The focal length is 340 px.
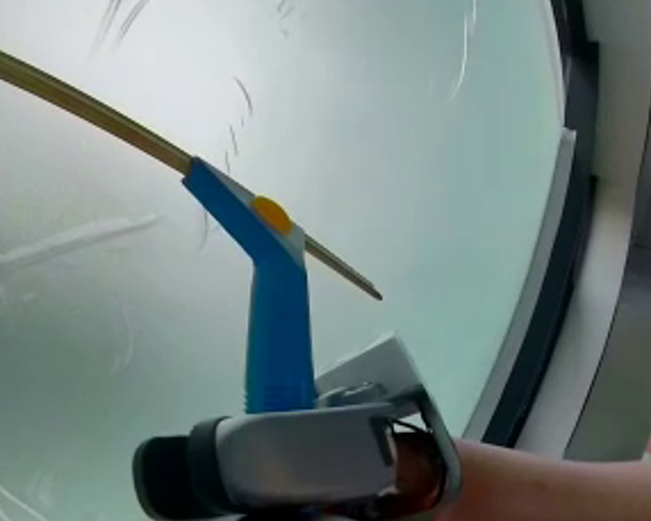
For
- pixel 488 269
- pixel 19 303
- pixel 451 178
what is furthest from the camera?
pixel 488 269

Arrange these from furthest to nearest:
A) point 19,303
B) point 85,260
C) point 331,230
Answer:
point 331,230 > point 85,260 > point 19,303

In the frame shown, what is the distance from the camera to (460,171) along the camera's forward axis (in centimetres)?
47.4

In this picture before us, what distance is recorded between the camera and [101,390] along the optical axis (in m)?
0.156

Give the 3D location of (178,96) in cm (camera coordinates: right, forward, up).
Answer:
(-7.6, 17.4, 9.2)

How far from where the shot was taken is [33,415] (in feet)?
0.414

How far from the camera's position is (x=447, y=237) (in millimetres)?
477

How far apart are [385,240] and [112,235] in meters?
0.259

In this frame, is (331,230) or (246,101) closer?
(246,101)

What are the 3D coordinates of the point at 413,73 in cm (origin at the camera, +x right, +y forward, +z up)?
(9.1, 34.6, 19.2)

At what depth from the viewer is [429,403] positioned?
0.166 m

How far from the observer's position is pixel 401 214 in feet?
1.210

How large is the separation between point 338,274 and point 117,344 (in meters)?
0.190

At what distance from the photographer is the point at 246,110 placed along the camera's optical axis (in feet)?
0.684

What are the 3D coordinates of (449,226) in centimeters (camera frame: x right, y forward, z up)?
(16.9, 47.4, 4.9)

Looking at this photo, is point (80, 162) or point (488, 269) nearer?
point (80, 162)

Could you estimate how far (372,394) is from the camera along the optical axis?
0.173 m

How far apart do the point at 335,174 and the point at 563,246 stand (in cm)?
107.9

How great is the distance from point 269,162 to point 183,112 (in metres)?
0.067

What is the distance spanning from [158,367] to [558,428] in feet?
6.584

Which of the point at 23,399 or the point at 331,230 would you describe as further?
the point at 331,230

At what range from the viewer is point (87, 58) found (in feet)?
0.443

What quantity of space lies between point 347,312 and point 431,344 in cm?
25.2
